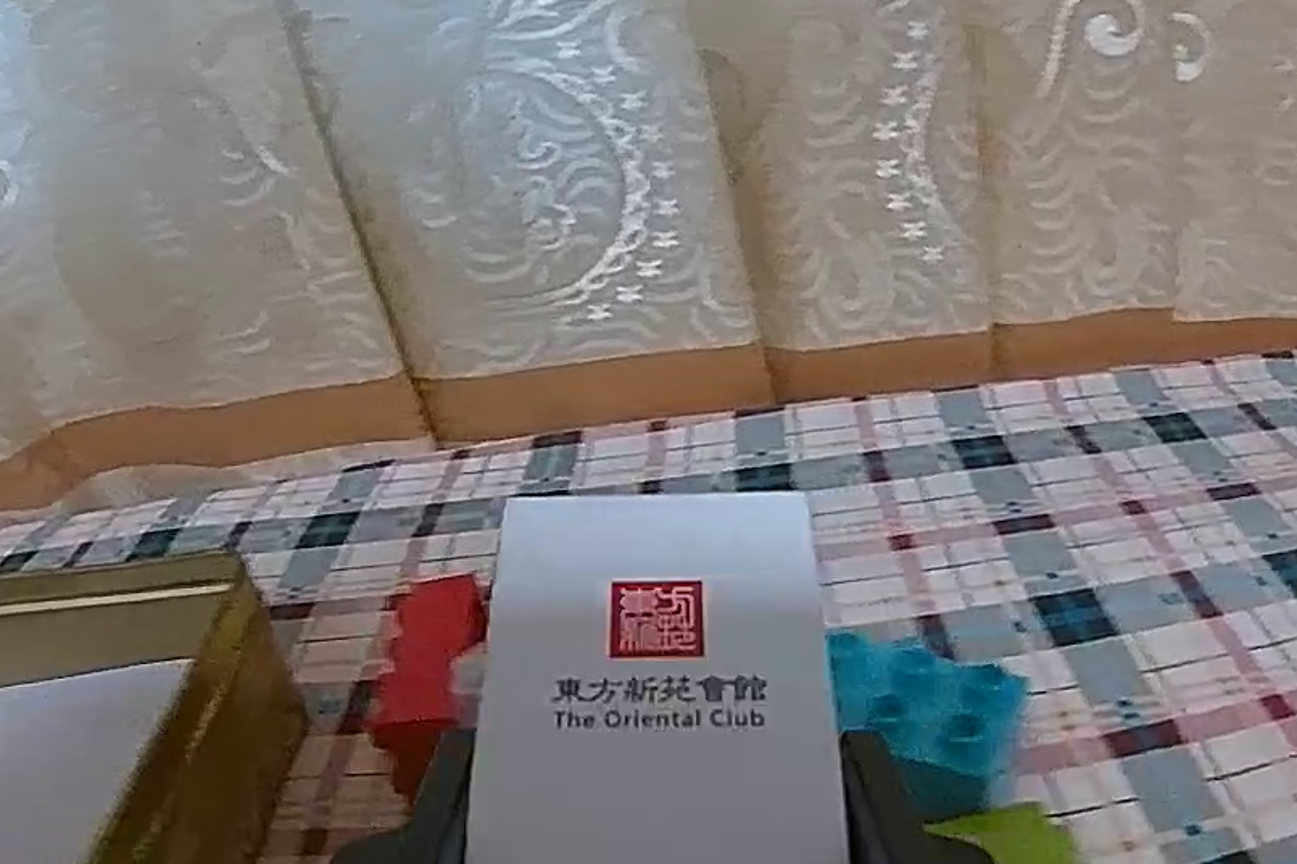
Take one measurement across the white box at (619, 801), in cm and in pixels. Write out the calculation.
Real size ≈ 4.0 cm
Endpoints: (469, 801), (841, 801)
Apparent size = 841 - 469 = 372 px
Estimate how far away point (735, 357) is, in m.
0.408
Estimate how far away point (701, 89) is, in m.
0.351
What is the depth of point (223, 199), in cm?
36.3
